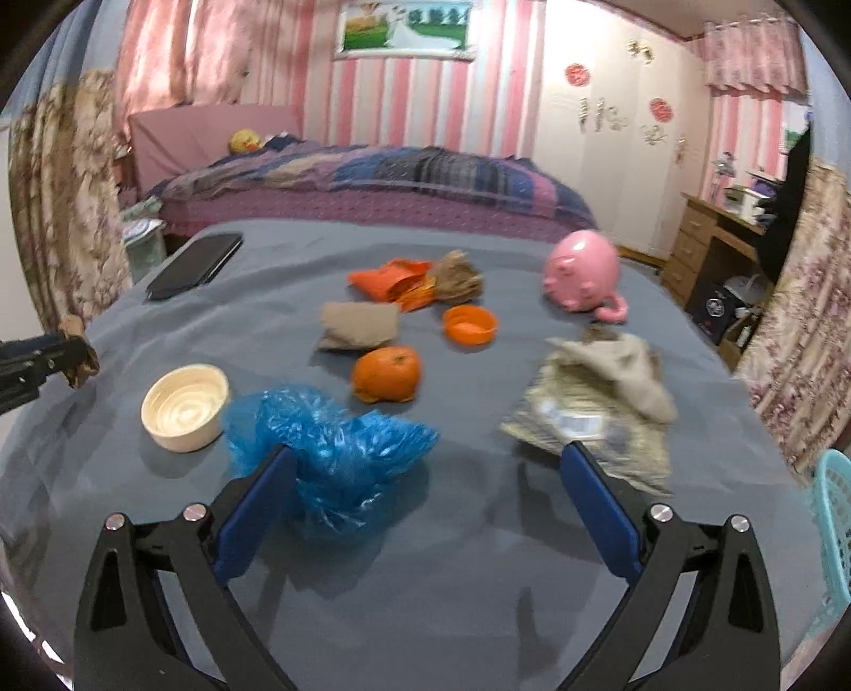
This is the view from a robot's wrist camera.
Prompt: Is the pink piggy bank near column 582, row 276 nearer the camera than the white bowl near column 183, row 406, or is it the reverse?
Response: the white bowl

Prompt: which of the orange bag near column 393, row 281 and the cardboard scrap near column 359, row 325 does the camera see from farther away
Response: the orange bag

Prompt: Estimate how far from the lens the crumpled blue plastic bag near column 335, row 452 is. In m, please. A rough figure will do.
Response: approx. 0.12 metres

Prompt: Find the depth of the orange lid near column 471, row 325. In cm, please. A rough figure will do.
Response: approx. 26 centimetres

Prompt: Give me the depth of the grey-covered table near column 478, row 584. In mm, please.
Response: approx. 109 millimetres

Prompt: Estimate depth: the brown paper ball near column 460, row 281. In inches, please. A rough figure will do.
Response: approx. 11 inches

